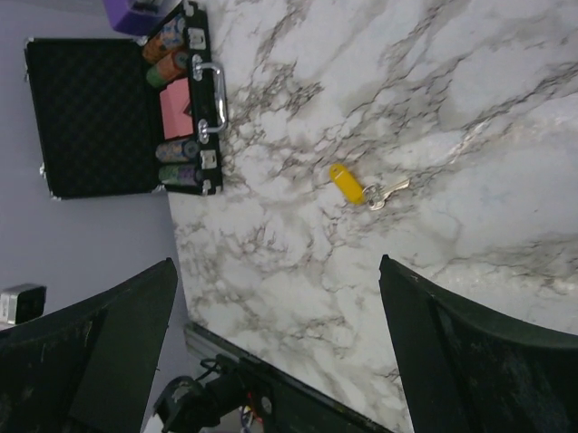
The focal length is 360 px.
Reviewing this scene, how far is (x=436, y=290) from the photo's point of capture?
10.2 centimetres

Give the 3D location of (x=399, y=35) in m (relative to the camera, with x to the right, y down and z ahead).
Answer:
(0.095, -0.155, 0.303)

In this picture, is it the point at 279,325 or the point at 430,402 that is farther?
the point at 279,325

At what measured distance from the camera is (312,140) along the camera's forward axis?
411mm

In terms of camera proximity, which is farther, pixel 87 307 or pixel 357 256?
pixel 357 256

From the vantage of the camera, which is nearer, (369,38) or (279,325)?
(369,38)

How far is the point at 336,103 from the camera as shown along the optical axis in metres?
0.373

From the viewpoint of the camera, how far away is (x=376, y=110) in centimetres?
33.5

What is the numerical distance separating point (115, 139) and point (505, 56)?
69.2 centimetres

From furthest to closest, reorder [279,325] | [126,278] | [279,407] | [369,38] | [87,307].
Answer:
[126,278] > [279,407] > [279,325] > [369,38] > [87,307]

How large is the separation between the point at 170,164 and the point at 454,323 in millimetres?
675

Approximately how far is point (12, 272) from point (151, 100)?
1.419 ft

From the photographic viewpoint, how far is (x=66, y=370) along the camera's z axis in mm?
75

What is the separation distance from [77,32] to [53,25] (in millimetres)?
43

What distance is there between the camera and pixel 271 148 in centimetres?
47.7

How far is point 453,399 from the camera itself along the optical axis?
8.1 cm

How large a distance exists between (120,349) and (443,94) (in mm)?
282

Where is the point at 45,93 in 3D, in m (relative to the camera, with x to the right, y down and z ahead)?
(-0.460, -0.232, 0.671)

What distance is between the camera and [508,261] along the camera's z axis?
0.261 m

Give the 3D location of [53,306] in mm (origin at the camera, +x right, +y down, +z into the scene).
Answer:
(-485, 186, 728)

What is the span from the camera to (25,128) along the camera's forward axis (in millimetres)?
706

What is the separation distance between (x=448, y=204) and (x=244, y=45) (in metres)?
0.357

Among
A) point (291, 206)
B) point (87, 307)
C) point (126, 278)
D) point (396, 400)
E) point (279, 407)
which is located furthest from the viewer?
point (126, 278)
